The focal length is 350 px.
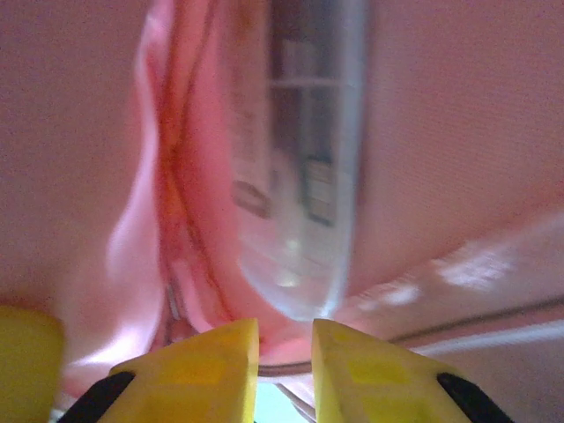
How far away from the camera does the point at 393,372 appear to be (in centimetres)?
6.9

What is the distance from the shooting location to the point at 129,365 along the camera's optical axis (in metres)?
0.067

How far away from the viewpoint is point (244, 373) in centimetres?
6.7

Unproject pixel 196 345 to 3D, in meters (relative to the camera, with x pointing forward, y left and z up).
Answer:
(0.075, 0.018, -0.030)

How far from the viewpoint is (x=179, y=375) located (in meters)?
0.065

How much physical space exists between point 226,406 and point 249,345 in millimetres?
23

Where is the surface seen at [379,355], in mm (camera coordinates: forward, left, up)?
(71, -21, -30)

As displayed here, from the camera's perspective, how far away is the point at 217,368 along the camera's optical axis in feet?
0.224

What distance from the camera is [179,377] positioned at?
0.064 m

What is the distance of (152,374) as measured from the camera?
0.208ft

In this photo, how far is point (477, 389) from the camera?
59 mm

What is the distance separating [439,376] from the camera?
0.205 feet

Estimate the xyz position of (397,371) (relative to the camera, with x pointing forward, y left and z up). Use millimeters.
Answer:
(68, -23, -32)

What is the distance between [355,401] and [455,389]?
0.058 feet
